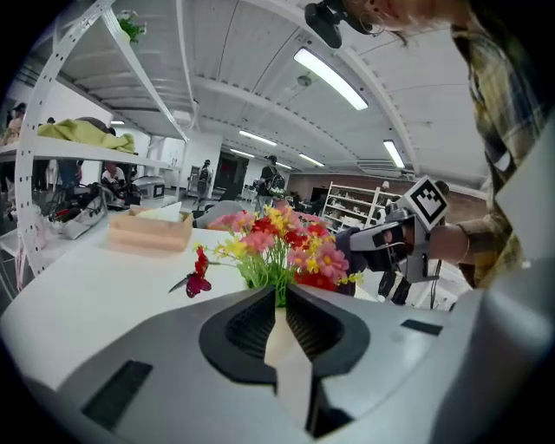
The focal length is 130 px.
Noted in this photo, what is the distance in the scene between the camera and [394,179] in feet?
10.947

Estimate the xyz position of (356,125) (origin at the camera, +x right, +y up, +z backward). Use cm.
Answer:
(167.9, 210.4, -222.8)

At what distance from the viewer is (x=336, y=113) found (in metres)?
2.093

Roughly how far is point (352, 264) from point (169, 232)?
1.352 ft

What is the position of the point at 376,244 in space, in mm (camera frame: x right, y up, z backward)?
(149, -36, -173)

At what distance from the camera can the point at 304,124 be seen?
8.984 ft

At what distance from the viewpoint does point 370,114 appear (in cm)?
173.6

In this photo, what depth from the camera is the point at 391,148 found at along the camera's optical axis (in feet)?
6.445

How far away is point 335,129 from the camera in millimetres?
2721

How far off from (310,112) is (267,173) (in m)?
1.695

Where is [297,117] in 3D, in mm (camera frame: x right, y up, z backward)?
(404, 2447, -2584)

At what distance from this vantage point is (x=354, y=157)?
3793 mm

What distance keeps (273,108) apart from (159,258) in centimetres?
327.1

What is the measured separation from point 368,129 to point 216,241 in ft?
11.438

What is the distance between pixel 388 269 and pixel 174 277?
422 millimetres

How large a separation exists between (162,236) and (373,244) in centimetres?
45.5

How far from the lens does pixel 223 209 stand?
1.112m

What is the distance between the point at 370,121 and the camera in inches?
75.58
